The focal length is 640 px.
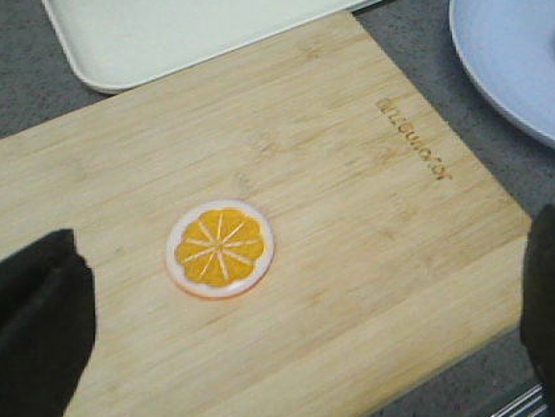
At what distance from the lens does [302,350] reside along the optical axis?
12.64 inches

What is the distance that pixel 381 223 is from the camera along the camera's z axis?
0.353 m

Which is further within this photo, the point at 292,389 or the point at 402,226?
the point at 402,226

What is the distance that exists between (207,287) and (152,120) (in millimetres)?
118

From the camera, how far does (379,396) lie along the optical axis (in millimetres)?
308

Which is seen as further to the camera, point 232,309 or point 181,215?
point 181,215

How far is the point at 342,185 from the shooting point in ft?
1.204

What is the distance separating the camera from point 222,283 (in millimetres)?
337

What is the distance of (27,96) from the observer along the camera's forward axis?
1.417ft

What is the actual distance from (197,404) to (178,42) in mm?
248

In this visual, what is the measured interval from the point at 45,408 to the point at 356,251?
263 millimetres

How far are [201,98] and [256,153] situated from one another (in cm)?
5.6

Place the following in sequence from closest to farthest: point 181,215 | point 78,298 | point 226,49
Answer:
point 78,298 < point 181,215 < point 226,49

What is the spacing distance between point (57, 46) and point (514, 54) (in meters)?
0.315

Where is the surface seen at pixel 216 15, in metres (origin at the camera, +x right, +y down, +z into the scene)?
(-0.044, -0.139, 0.461)

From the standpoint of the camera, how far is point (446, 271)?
337 millimetres

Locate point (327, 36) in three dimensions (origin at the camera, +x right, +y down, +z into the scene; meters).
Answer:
(0.034, -0.116, 0.427)

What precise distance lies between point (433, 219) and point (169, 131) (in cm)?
16.4

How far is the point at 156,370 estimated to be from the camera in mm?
320

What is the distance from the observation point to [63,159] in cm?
38.5

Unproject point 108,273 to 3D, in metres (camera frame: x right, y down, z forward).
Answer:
(-0.086, 0.033, 0.346)

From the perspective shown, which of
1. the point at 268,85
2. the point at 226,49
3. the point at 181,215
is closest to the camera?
the point at 181,215
